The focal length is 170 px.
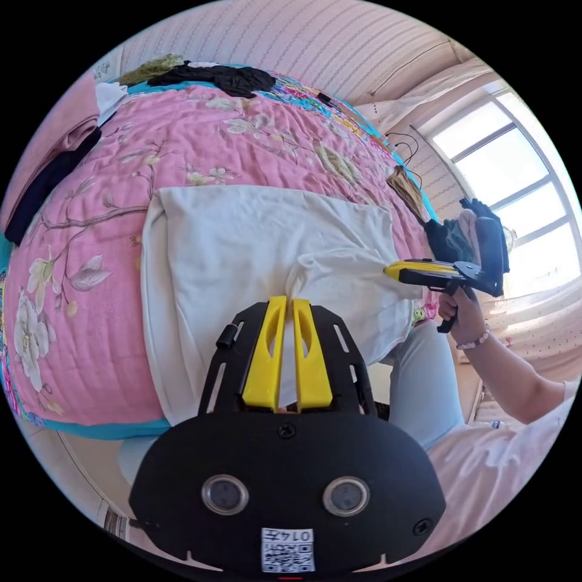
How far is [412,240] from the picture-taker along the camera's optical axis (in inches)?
19.88

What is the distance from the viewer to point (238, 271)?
0.207 meters

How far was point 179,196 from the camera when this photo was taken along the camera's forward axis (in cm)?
17.8

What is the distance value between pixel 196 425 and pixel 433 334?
0.689 metres

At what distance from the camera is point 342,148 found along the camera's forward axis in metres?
0.486

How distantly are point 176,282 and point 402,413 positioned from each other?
59.1 centimetres

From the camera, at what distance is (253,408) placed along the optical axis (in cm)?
6.0

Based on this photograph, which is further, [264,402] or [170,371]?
[170,371]

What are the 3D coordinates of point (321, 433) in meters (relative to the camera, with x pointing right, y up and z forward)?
(0.009, -0.044, 0.045)

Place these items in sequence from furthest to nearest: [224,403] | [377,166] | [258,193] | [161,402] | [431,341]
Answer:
[377,166] → [431,341] → [258,193] → [161,402] → [224,403]

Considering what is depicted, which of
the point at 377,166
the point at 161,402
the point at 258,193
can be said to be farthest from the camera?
the point at 377,166

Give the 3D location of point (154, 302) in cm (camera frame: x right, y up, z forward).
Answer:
(-16.0, -0.6, 16.0)

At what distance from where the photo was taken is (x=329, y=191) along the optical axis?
0.360 meters

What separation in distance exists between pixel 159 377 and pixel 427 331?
721 mm

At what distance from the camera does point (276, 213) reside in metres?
0.257

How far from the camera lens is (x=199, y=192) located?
0.643 feet

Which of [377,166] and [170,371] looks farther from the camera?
[377,166]

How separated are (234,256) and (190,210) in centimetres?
8.9

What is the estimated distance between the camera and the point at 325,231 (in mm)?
299

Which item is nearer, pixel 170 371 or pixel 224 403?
pixel 224 403

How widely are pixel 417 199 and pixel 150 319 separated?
3.966ft

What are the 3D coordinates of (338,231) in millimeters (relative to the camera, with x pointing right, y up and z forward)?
(89, 128, 314)

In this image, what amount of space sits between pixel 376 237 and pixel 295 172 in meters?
0.241
